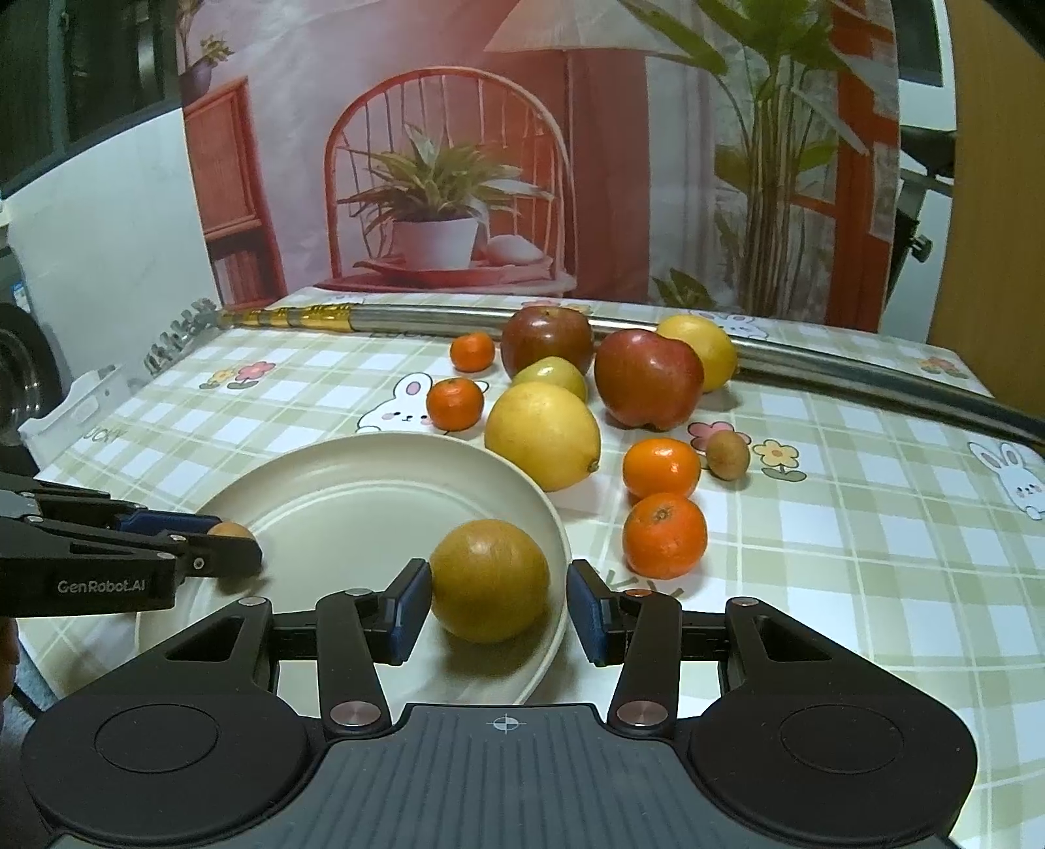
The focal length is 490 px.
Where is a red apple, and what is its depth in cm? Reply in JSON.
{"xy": [647, 375], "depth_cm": 27.2}
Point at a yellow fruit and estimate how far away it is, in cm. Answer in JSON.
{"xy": [542, 428], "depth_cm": 23.7}
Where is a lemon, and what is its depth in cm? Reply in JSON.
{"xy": [698, 331], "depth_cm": 30.6}
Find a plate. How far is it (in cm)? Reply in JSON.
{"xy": [339, 514], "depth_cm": 25.2}
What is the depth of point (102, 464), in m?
0.326
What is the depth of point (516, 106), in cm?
56.4
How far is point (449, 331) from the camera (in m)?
0.440
